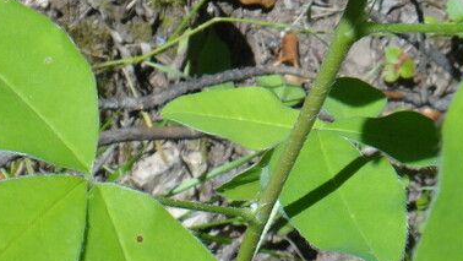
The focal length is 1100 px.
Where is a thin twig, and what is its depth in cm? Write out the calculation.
Pixel: (199, 85)
Edges: (101, 107), (309, 72)
Size in pixels = √((309 − 101)² + (107 − 72)²) = 211 px
True size ≈ 6.0 cm
Depth = focal length × true size ÷ size in pixels = 1100 × 6.0 ÷ 211 = 31.3 cm
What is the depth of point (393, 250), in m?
0.22
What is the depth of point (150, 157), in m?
0.35
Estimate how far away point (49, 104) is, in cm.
19.8
